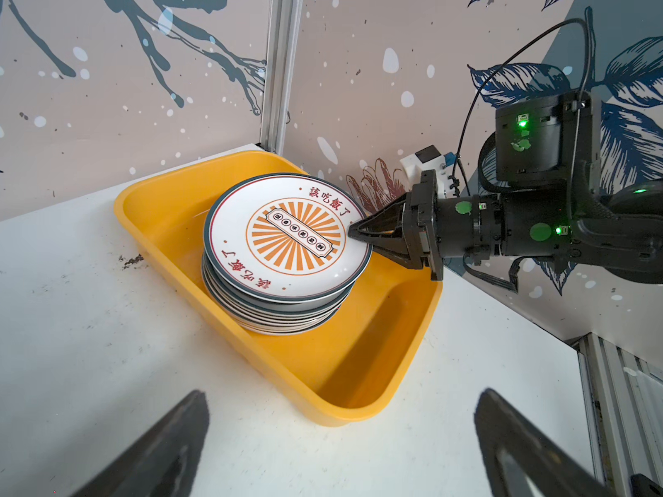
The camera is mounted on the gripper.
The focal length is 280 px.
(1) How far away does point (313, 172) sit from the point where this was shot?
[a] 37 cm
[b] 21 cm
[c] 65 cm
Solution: [c]
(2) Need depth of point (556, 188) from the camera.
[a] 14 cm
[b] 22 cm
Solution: [b]
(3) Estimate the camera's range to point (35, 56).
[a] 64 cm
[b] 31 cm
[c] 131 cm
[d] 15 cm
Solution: [b]
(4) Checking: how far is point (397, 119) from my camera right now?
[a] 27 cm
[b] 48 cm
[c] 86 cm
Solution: [b]
